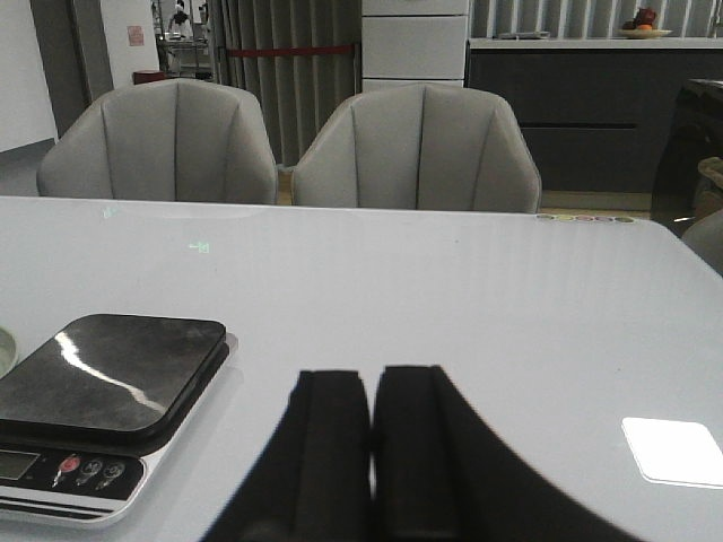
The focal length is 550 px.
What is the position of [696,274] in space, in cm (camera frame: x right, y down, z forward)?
(39.7, 2.0, 65.9)

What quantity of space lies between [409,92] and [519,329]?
2.477ft

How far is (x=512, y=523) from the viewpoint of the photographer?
2.80 inches

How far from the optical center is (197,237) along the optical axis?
0.78 meters

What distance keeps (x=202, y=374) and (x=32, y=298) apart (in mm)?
309

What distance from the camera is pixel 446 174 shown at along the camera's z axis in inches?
45.48

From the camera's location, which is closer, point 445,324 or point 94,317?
point 94,317

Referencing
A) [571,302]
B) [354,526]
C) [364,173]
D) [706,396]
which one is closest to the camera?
[354,526]

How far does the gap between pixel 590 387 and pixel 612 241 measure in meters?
0.36

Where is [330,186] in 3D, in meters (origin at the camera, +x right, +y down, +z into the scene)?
(-0.057, -0.146, 1.144)

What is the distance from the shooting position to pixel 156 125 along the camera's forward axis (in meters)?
1.22

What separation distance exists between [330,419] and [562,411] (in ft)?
1.25

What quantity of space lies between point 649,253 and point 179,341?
589 millimetres

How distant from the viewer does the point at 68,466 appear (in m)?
0.34

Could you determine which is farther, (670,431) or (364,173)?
(364,173)

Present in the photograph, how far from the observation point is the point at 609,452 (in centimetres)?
39.1

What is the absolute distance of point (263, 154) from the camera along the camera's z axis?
3.673 feet

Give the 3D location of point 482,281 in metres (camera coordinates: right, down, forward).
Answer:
(0.145, 0.028, 0.645)

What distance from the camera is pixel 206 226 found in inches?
32.49

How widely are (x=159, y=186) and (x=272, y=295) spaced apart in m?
0.74

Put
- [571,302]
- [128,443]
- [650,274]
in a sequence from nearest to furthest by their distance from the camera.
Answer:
[128,443], [571,302], [650,274]

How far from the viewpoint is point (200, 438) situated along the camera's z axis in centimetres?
40.1

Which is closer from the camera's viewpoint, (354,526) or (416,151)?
(354,526)
